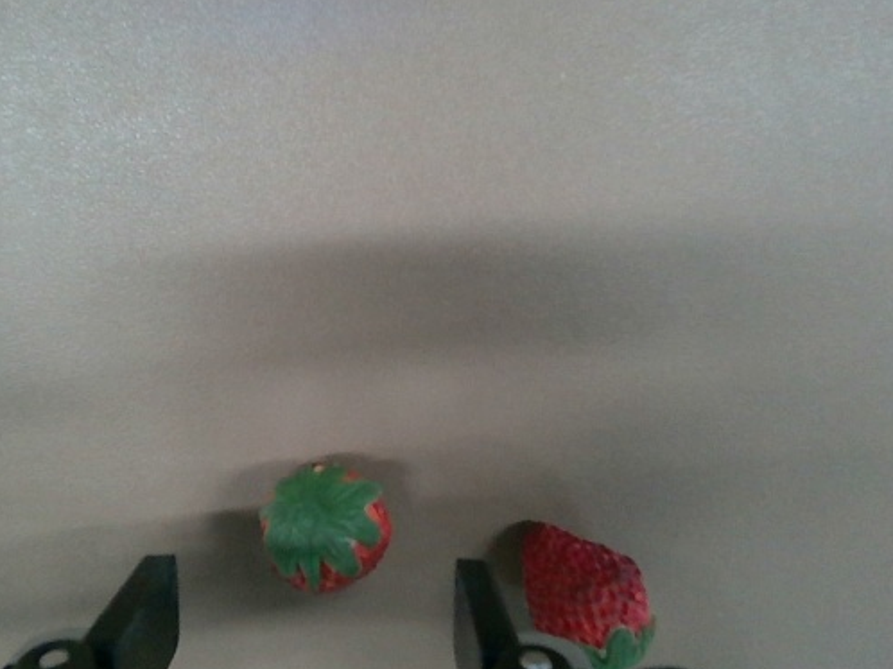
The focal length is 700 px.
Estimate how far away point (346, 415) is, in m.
0.181
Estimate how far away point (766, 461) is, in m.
0.194
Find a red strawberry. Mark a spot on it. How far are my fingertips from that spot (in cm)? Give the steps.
Where the fingertips would meet: pixel (321, 589), depth ≈ 16.4 cm
Red strawberry: pixel (587, 598), depth ≈ 16.8 cm
Forward = object depth - fingertip depth = 16.8 - 16.4 = 0.4 cm
Right of the fingertips ≈ 6.5 cm
Down from the fingertips ≈ 0.4 cm
Straight-line distance = sqrt(forward^2 + right^2 + down^2) = sqrt(0.4^2 + 6.5^2 + 0.4^2) = 6.5 cm
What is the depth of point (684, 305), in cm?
18.3
